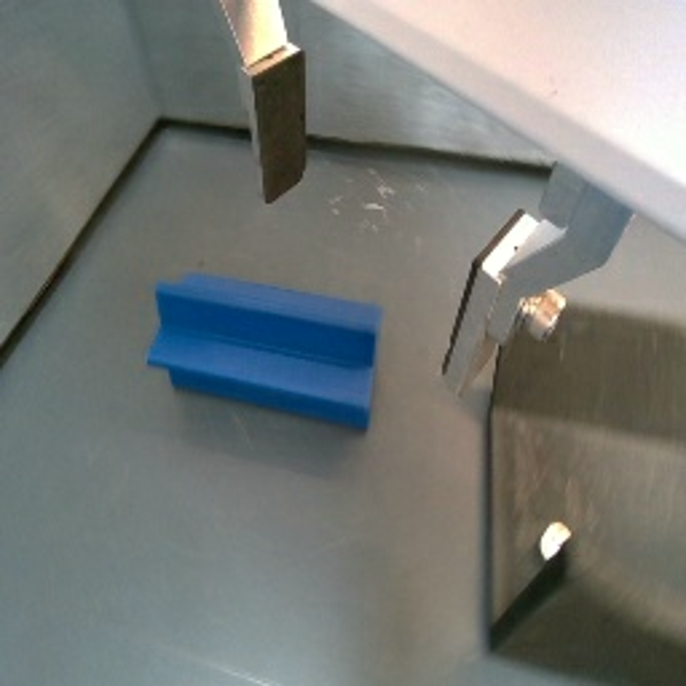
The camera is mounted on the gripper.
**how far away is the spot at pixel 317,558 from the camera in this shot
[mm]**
169

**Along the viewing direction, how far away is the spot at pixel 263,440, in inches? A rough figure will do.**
8

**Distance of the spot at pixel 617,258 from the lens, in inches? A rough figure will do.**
10

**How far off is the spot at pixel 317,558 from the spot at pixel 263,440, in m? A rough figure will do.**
0.05

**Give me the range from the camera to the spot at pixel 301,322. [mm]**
178

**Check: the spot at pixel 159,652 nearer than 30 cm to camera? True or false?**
True.

